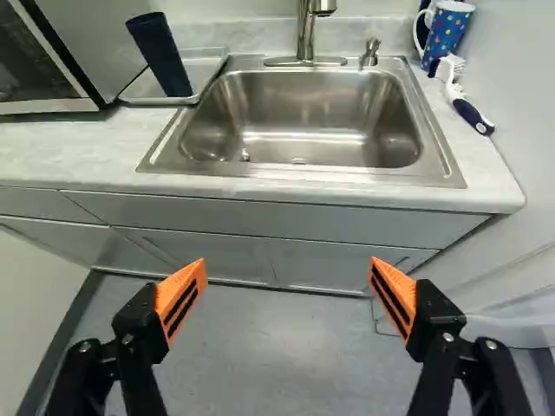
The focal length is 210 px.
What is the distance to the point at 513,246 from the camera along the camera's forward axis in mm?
354

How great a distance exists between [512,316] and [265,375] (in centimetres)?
93.5

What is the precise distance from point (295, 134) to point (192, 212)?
488 millimetres

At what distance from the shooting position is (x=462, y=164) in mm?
387

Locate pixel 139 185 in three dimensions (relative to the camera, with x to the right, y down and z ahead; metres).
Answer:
(-0.296, -0.062, 0.418)

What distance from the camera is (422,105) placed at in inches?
19.52

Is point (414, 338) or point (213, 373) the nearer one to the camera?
point (414, 338)

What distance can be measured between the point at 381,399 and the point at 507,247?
89.5 cm

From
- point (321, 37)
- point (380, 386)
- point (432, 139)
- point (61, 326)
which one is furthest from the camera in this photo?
point (61, 326)

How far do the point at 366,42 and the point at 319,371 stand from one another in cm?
130.2

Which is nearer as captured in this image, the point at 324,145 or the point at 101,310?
the point at 324,145

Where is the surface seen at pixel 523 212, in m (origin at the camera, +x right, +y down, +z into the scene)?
(0.409, -0.006, 0.343)

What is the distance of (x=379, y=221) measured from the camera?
432mm

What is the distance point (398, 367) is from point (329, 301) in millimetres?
408

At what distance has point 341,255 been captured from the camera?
2.006 ft

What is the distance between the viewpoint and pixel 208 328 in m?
1.055

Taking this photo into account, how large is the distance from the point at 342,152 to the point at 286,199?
17.12 inches

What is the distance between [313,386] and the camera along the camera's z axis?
0.912 m

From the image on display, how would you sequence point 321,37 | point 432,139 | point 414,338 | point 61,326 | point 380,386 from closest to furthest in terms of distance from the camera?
1. point 414,338
2. point 432,139
3. point 321,37
4. point 380,386
5. point 61,326

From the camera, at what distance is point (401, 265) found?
0.639 metres

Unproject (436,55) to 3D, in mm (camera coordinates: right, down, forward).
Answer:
(407, -434, 541)

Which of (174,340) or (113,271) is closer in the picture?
(174,340)

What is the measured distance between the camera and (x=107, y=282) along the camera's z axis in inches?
46.75
